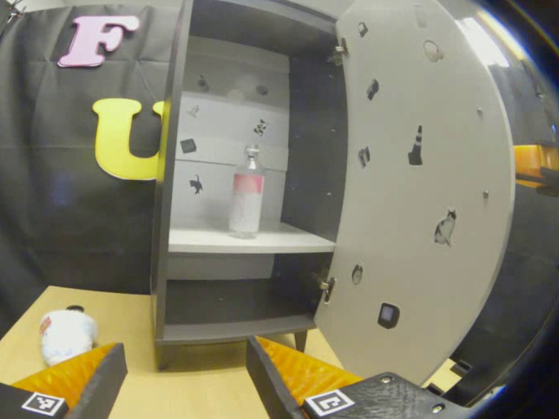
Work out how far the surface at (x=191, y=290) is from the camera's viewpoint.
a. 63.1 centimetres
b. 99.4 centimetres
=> a. 63.1 centimetres
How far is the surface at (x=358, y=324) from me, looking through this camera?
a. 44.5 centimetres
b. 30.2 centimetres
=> a. 44.5 centimetres
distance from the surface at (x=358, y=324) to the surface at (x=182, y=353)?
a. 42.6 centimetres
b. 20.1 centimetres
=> a. 42.6 centimetres
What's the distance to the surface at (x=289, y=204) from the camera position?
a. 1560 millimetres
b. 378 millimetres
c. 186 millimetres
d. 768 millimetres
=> d. 768 millimetres
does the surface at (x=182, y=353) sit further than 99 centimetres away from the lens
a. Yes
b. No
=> b. No
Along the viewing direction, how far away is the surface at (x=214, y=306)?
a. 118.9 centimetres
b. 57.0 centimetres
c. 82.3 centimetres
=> b. 57.0 centimetres
